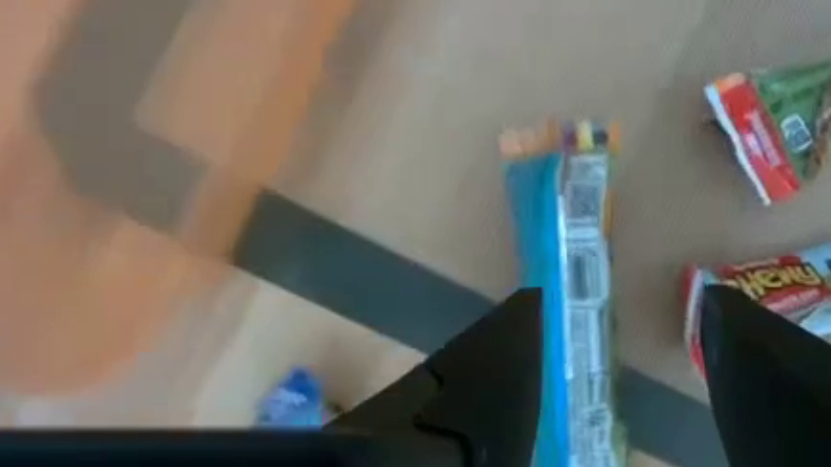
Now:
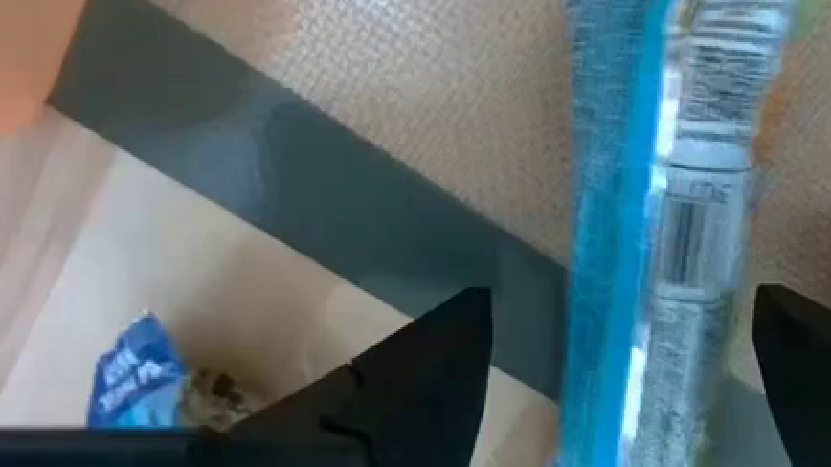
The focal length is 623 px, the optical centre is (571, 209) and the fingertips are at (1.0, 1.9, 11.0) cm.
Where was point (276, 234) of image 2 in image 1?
[356, 319]
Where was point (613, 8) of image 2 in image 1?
[529, 173]
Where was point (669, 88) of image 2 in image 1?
[561, 206]
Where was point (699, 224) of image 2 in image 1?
[586, 267]
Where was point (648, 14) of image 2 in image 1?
[546, 174]
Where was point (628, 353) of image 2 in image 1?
[560, 348]
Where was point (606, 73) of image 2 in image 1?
[530, 205]
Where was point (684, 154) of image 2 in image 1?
[572, 234]
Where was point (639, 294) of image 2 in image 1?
[562, 310]
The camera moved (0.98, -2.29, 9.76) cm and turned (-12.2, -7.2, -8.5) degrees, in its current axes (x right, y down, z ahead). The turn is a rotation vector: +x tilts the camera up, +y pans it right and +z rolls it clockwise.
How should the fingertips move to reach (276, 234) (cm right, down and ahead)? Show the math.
Same point in image 1: (356, 319)
Lens distortion: small
With the camera's turn undone = (356, 319) rotated by (12.2, 7.2, 8.5) degrees = (438, 158)
Parallax in x = 438 - 276 = 162 px
Pixels from centre = 438 - 571 = -133 px
Depth = (focal length * move right - pixels from centre * move ahead) / parallax = (623 * 0.98 - (-133) * 9.76) / 162 = (610.54 - (-1298.08)) / 162 = 1908.62 / 162 = 11.8 cm
Right of the camera = (x - centre x) * depth / focal length = (276 - 571) * 11.8 / 623 = -5.6 cm
Down from the camera = (y - centre y) * depth / focal length = (234 - 209) * 11.8 / 623 = 0.5 cm
From the fingertips = (right, down, depth) - fingertips = (-5.6, 0.5, 11.8) - (1.0, 1.9, 11.0) = (-6.6, -1.4, 0.8) cm
Between the fingers? no
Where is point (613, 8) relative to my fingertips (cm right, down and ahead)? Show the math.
Same point in image 1: (529, 173)
Lens distortion: small
With the camera's turn undone = (529, 173) rotated by (12.2, 7.2, 8.5) degrees = (623, 36)
Parallax in y = 36 - 8 = 28 px
Pixels from centre = 36 - 209 = -173 px
Depth = (focal length * move down - pixels from centre * move ahead) / parallax = (623 * (-2.29) - (-173) * 9.76) / 28 = (-1426.67 - (-1688.48)) / 28 = 261.81 / 28 = 9.4 cm
Right of the camera = (x - centre x) * depth / focal length = (613 - 571) * 9.4 / 623 = 0.6 cm
Down from the camera = (y - centre y) * depth / focal length = (8 - 209) * 9.4 / 623 = -3.0 cm
From the fingertips = (right, down, depth) - fingertips = (0.6, -3.0, 9.4) - (1.0, 1.9, 11.0) = (-0.4, -4.9, -1.6) cm
Between the fingers? no
